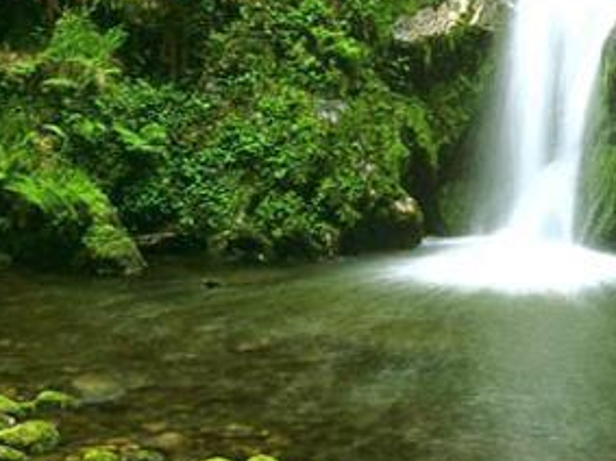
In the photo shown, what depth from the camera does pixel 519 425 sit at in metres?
5.88

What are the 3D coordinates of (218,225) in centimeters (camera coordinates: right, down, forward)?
(-96, -10, 1161)

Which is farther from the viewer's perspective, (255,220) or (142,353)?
(255,220)

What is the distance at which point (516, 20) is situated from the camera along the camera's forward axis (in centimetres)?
1290

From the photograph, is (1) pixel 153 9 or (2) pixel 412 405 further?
(1) pixel 153 9

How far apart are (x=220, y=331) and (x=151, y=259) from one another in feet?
11.0

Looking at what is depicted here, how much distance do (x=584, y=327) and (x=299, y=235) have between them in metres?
4.34

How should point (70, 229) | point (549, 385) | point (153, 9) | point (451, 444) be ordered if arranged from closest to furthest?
point (451, 444)
point (549, 385)
point (70, 229)
point (153, 9)

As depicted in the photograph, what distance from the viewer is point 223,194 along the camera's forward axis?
464 inches

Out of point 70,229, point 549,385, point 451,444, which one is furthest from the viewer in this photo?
point 70,229

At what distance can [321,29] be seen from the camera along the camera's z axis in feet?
41.6

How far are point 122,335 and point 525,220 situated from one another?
640 cm

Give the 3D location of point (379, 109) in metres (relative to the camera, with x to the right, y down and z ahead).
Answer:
(0.97, -1.62, 12.37)

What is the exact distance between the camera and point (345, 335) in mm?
7956

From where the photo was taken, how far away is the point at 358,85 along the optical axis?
493 inches

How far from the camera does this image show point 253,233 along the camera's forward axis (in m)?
11.5

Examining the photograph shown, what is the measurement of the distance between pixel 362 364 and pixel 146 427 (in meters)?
1.80

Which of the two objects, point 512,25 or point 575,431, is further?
point 512,25

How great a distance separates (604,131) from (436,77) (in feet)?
8.17

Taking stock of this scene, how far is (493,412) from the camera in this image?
6.12 m

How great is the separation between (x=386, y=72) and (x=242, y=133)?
213cm

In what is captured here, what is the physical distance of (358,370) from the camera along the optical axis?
7.03 metres

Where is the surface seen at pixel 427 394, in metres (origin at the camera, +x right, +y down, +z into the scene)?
(0.85, 1.13, 6.47)
